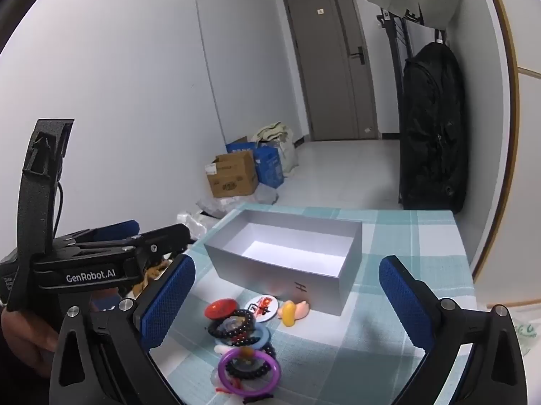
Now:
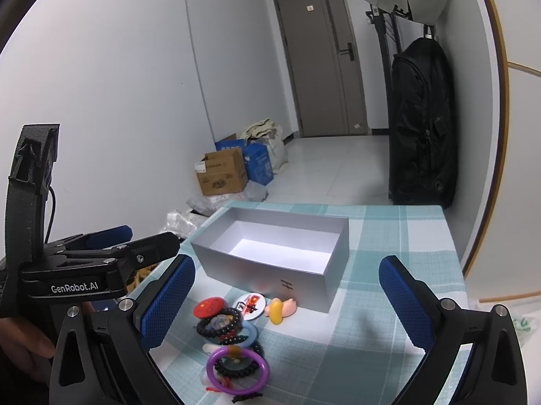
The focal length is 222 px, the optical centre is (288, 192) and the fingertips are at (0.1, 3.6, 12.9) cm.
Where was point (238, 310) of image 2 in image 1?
[250, 312]
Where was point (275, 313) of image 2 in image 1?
[288, 315]
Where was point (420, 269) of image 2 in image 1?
[431, 273]
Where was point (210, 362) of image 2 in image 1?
[222, 363]
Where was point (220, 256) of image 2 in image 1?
[233, 257]
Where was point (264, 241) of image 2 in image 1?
[276, 244]
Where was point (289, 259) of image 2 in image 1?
[302, 261]
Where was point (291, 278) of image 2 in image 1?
[305, 281]
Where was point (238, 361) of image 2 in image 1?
[249, 363]
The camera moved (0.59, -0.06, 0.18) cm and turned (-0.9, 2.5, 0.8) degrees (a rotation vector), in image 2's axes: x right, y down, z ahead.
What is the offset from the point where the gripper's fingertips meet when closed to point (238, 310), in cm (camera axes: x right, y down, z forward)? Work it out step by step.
Match in image 1: (250, 312)
Lens distortion: too large to triangulate
Estimated depth ≈ 21.3 cm
Right of the camera ≈ -5.5 cm
Down from the camera ≈ 13.0 cm
From the fingertips = (right, down, depth) − fingertips = (-5.5, 13.0, 21.3) − (0.1, 3.6, 12.9) = (-5.6, 9.4, 8.4) cm
Would the fingertips close on that exact spot? no
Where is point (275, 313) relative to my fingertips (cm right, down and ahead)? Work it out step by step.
Match in image 1: (288, 315)
Lens distortion: too large to triangulate
Estimated depth ≈ 20.1 cm
Right of the camera ≈ -1.3 cm
Down from the camera ≈ 12.4 cm
From the fingertips = (right, down, depth) − fingertips = (-1.3, 12.4, 20.1) − (0.1, 3.6, 12.9) = (-1.4, 8.8, 7.2) cm
Would the fingertips close on that exact spot? no
